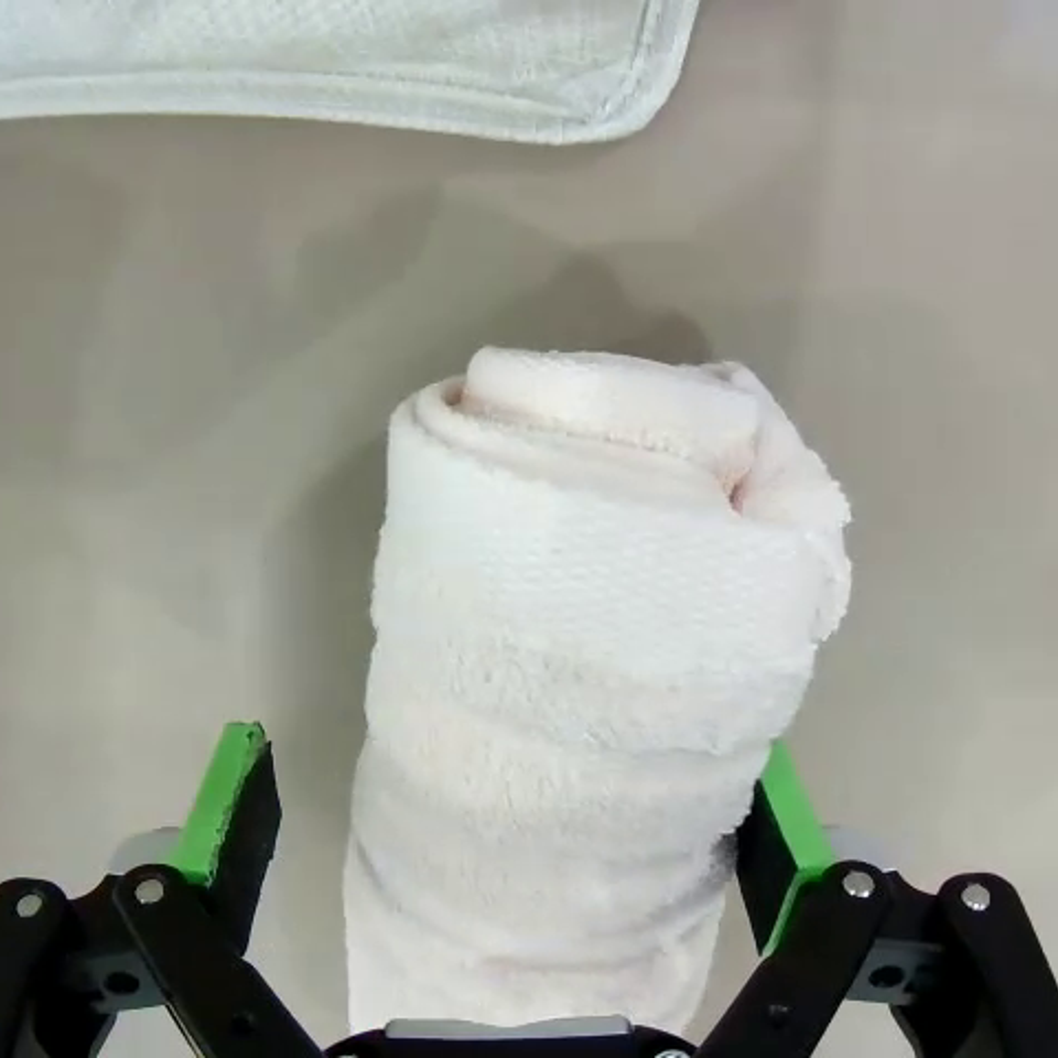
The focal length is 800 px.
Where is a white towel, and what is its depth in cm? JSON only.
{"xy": [613, 574], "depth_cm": 9.8}
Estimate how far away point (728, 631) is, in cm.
10.1
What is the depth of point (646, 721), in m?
0.103
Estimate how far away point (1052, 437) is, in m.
0.154
